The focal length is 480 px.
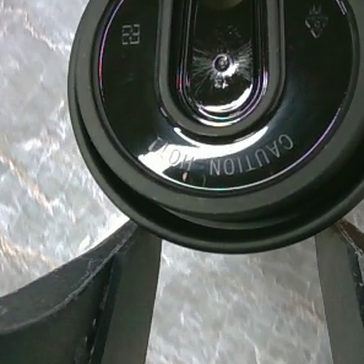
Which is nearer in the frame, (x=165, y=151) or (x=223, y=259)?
(x=165, y=151)

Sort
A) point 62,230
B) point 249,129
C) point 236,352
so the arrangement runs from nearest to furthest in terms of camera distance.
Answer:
point 249,129, point 236,352, point 62,230

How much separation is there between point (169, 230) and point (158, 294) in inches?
4.30

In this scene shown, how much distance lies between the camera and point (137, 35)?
0.116 meters

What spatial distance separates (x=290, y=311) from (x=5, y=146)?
158mm

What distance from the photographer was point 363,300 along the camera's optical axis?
9.2 centimetres

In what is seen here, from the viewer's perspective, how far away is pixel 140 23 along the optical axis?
11.7 centimetres

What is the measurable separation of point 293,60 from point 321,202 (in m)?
0.032

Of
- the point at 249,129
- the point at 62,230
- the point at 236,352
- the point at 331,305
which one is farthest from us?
the point at 62,230

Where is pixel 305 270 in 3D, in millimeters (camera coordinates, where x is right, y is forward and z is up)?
(52, 197, -37)

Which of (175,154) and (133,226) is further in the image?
(133,226)

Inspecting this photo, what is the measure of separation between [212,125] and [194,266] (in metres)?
0.117

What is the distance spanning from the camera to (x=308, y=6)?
10.4 centimetres

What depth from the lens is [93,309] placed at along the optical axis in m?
0.088

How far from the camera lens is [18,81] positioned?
24.9cm

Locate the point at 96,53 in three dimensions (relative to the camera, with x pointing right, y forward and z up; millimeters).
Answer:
(-20, 117, 31)

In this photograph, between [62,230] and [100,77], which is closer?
[100,77]

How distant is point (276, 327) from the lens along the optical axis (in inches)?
7.86

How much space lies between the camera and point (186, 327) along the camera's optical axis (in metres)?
0.212

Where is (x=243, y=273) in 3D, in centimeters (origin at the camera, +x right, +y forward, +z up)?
(2.7, 20.6, -3.9)

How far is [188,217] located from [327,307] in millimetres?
50

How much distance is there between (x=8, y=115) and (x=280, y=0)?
7.04 inches

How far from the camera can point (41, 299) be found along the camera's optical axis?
87mm
